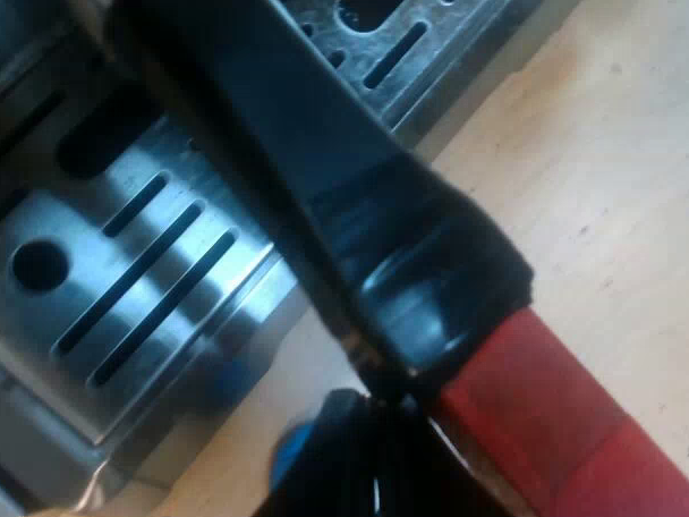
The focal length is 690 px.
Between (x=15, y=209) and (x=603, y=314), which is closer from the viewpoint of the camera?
(x=15, y=209)

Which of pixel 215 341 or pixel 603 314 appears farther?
pixel 603 314

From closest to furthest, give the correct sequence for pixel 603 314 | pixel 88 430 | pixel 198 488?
1. pixel 88 430
2. pixel 198 488
3. pixel 603 314

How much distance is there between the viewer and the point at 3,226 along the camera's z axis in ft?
0.777

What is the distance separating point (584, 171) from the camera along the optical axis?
1.119ft

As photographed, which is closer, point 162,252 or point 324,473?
point 324,473

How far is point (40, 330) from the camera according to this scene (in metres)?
0.228

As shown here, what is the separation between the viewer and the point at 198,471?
275mm

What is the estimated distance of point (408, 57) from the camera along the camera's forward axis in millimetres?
271

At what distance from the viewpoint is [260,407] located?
0.283 meters

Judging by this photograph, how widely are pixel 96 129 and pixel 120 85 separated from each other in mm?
19

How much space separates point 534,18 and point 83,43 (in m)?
0.185

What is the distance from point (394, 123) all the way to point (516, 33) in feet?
0.250

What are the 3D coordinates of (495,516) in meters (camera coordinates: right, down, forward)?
(0.017, 0.029, 0.076)

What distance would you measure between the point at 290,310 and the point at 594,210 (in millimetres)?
167

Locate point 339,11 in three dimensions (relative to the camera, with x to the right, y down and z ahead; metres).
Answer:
(-0.002, -0.096, 0.274)

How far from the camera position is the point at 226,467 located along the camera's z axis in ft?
0.907

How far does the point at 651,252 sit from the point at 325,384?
6.98 inches

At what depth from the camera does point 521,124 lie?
0.337m

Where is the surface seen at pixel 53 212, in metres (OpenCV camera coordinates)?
(-0.100, -0.016, 0.241)

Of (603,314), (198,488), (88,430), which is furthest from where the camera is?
(603,314)

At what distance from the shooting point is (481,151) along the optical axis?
13.12 inches

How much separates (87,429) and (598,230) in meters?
0.247
